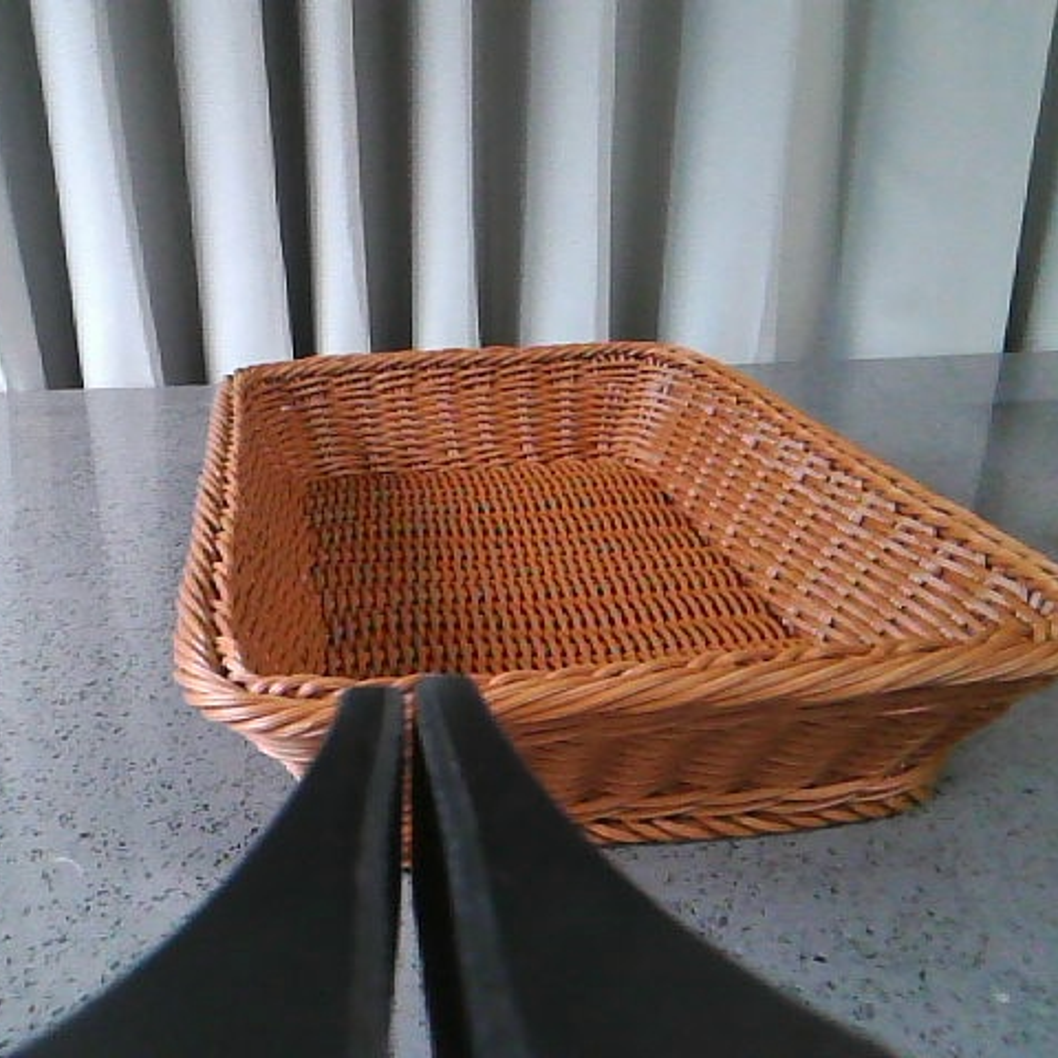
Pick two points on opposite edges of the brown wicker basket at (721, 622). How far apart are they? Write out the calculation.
True size ≈ 25.6 cm
Opposite edges: (200, 494), (1041, 685)
Apparent size = √((1041 - 200)² + (685 - 494)²) = 862 px
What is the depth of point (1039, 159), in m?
0.765
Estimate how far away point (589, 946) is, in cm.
6.6
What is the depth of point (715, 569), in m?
0.435
